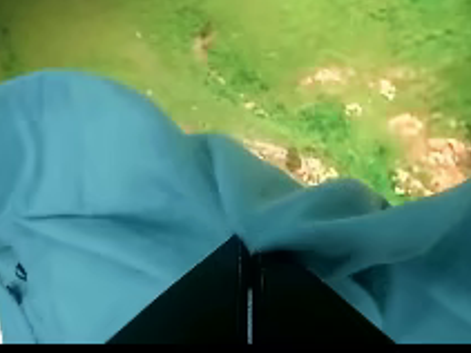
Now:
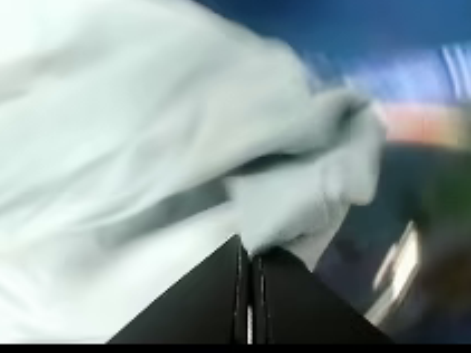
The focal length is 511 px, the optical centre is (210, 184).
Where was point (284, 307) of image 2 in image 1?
on the gripper
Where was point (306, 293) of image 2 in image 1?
on the gripper
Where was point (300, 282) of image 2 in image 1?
on the gripper
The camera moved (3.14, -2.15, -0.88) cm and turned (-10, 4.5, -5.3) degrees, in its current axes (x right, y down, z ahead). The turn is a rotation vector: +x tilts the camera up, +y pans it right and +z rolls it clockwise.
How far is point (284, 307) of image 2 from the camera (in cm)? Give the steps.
In image 1: it moves with the camera, so can't triangulate
Depth by eye ≈ 12.2 cm
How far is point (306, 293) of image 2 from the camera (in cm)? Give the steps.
In image 1: it moves with the camera, so can't triangulate
Depth by eye ≈ 12.5 cm
